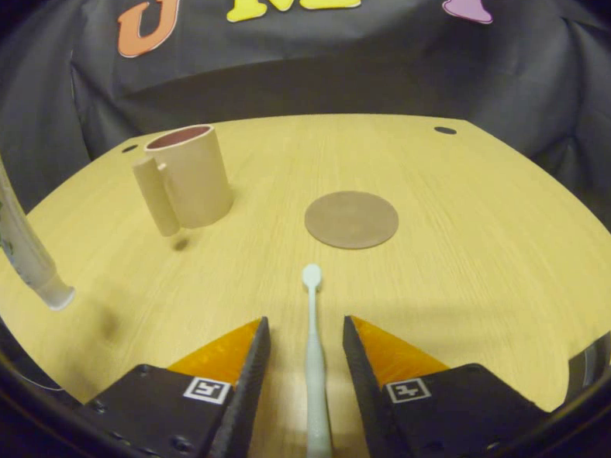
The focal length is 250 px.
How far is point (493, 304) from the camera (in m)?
0.14
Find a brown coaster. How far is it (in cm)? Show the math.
Location: (350, 219)
Edges: (304, 220), (398, 220)
Span in the image = 398 − 304 = 94 px
True span ≈ 9.2 cm
Depth = focal length × true span / span in the image = 250 × 9.2 / 94 = 24.5 cm
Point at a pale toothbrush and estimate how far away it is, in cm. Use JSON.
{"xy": [314, 360], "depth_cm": 12.4}
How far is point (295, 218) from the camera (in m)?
0.25
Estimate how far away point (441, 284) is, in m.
0.16
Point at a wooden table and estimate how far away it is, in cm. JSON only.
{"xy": [493, 236], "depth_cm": 19.6}
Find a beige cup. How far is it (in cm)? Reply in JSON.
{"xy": [188, 174], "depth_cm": 21.1}
